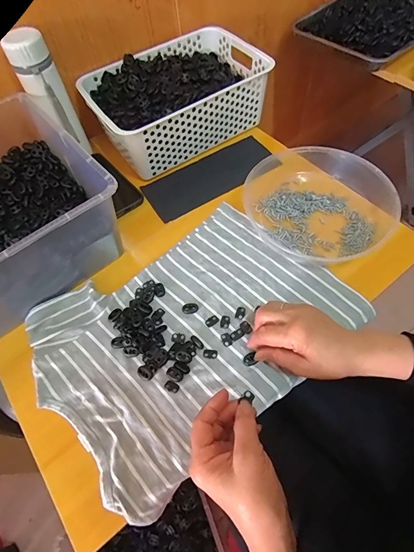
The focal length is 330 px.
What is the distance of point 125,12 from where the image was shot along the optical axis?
0.579m

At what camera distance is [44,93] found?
521 millimetres

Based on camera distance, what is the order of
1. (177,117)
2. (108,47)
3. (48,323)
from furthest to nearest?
(108,47), (177,117), (48,323)

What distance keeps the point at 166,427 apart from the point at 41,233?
27.0cm

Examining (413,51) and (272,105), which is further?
(272,105)

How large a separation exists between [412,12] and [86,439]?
1078 millimetres

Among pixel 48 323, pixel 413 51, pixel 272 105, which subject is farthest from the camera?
pixel 272 105

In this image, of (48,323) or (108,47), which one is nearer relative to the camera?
(48,323)

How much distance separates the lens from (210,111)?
1.840ft

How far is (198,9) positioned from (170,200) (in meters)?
0.390

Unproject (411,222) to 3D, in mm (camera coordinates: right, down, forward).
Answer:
(710, -186, 1142)

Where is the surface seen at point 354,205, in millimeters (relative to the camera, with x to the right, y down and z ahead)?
(243, -117, 542)

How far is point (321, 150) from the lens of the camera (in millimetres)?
560

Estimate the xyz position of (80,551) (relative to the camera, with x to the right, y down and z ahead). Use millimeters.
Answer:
(-132, 288, 344)

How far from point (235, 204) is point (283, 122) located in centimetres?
72.9

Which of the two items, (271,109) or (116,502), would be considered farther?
(271,109)

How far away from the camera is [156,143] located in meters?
0.546

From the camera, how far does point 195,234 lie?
0.536 metres

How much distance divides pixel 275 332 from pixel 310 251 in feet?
0.596

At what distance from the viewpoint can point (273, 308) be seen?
405 millimetres

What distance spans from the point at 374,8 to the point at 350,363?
86.1cm

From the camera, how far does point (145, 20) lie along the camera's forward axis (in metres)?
0.608

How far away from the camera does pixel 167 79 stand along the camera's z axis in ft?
1.992
